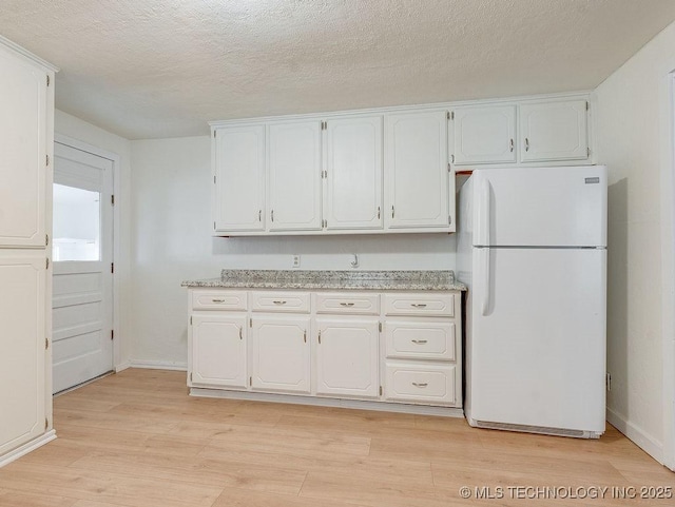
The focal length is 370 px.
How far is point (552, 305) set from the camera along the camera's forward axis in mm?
2234

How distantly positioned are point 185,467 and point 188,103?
247 cm

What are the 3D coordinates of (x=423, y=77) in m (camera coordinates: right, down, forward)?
(0.56, -1.15, 2.45)

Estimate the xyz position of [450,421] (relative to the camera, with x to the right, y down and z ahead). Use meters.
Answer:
(0.77, 1.14, 2.54)

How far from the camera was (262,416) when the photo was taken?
2613 mm

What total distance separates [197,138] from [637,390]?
13.0 ft

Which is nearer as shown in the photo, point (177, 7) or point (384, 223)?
point (177, 7)

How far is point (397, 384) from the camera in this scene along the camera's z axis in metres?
2.63

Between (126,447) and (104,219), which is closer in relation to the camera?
(126,447)

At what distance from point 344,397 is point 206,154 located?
8.53 ft

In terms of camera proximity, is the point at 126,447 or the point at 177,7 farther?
the point at 126,447

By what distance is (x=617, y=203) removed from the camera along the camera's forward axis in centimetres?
238

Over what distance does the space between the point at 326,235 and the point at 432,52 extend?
1684 millimetres

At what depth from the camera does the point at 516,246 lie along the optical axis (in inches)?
89.4

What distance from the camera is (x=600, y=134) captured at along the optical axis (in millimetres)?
2578

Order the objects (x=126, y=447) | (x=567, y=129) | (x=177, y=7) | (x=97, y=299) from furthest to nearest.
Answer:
(x=97, y=299), (x=567, y=129), (x=126, y=447), (x=177, y=7)

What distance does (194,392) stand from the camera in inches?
118

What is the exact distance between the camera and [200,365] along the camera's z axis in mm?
2947

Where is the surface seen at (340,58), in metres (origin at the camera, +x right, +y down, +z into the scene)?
(0.02, -1.16, 2.21)

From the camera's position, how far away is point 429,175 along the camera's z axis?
9.39ft

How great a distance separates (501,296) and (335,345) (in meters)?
1.18

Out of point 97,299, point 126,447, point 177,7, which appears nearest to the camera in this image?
point 177,7

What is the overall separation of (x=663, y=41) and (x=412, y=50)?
129cm
